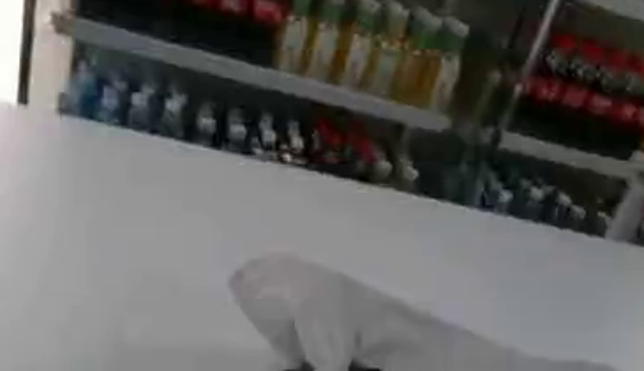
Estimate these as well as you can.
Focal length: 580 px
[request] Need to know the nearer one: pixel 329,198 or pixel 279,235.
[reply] The closer one is pixel 279,235.
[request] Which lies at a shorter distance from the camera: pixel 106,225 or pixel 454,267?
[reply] Pixel 106,225 is nearer.
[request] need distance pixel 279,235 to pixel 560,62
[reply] About 118.7 cm.
